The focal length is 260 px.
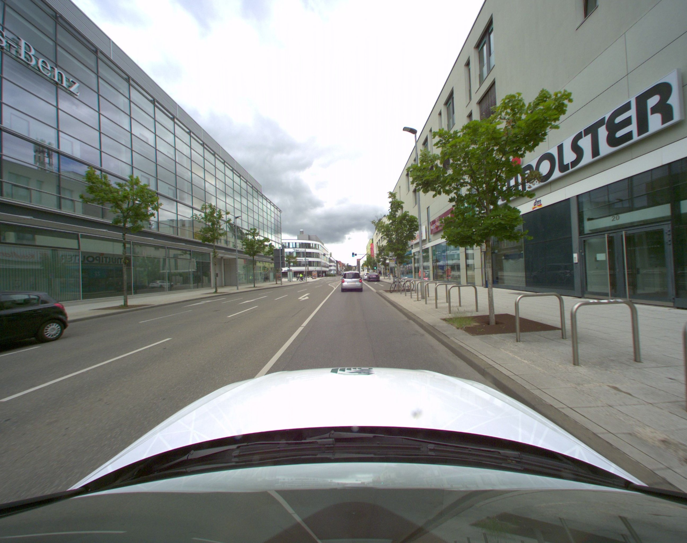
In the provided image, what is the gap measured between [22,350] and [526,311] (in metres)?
13.2

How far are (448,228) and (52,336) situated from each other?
437 inches

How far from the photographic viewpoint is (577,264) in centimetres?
941

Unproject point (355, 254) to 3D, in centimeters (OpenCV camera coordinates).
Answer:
(173, -349, 6019)

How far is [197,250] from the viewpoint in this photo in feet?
89.9

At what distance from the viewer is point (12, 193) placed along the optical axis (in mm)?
14238

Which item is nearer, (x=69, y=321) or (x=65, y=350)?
(x=65, y=350)

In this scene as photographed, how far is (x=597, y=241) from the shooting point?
9375mm

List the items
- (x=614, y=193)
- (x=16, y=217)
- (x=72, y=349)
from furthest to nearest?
(x=16, y=217)
(x=614, y=193)
(x=72, y=349)

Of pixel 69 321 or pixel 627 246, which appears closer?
pixel 69 321

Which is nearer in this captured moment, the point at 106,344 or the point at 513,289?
the point at 106,344

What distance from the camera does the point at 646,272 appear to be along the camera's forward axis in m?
9.40

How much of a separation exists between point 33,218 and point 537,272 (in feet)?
77.5

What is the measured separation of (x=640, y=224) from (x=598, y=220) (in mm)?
1750

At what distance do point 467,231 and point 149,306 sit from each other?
16.9 m

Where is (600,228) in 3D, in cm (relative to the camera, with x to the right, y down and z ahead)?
(915, -148, 934)

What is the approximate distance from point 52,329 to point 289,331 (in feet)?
21.8

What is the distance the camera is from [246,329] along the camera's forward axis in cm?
711

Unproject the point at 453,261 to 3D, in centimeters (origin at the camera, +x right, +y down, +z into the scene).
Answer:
(873, -71, 2125)

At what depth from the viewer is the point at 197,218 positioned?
22870mm

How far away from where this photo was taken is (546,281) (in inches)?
438

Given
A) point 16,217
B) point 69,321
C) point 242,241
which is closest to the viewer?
point 69,321

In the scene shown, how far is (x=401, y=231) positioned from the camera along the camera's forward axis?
1694 cm
